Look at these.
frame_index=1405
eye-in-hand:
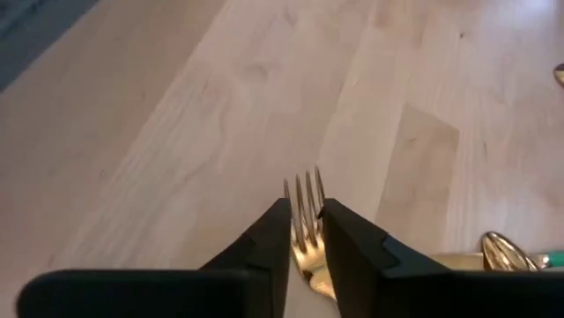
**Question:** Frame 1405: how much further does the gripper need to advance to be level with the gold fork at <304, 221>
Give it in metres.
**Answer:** The gold fork at <304, 221>: 0.040m.

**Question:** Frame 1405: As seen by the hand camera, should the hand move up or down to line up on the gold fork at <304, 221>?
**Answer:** It's down.

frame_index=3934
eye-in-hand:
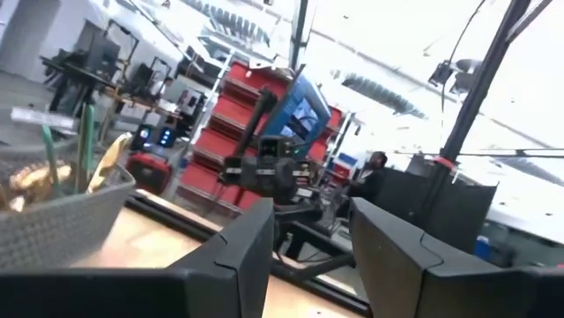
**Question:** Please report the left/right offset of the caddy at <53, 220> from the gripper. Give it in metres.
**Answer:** Roughly 0.300m to the left.

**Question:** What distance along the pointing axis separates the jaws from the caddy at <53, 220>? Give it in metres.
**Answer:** Around 0.209m forward.

